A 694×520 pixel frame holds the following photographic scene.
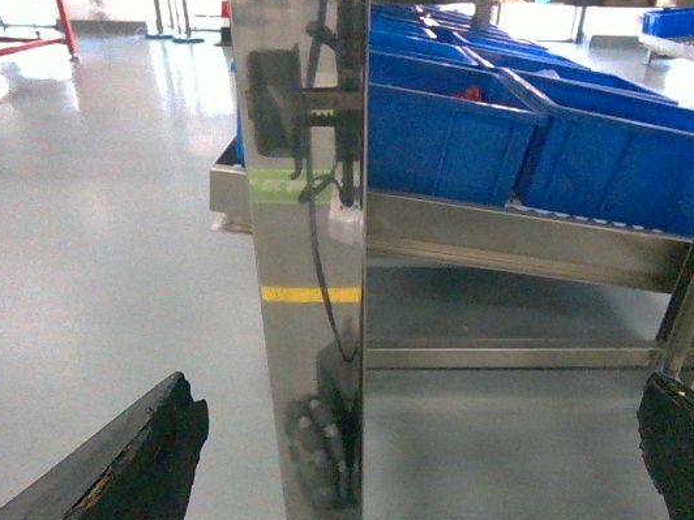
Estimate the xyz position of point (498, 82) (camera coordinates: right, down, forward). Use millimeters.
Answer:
(301, -354, 1037)

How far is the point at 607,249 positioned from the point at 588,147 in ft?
0.56

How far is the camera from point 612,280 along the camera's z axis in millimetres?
879

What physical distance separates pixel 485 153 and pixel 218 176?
1.365ft

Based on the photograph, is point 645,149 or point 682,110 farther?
point 682,110

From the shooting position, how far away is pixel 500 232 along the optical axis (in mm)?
838

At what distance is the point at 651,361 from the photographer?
35.75 inches

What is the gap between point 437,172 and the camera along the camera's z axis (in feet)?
2.79

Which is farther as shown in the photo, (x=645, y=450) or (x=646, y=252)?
(x=646, y=252)

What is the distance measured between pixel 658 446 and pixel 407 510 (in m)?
0.69

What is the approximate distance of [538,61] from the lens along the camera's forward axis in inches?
58.16

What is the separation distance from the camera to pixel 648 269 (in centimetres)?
86.7

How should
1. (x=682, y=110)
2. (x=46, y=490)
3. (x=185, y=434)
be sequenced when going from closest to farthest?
(x=46, y=490) < (x=185, y=434) < (x=682, y=110)

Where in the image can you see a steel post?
(304, 344)

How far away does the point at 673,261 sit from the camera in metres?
0.86

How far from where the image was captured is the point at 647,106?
1.11 metres

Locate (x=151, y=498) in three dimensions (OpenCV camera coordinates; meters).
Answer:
(-0.030, 0.037, 0.081)

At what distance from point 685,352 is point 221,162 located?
2.699 feet
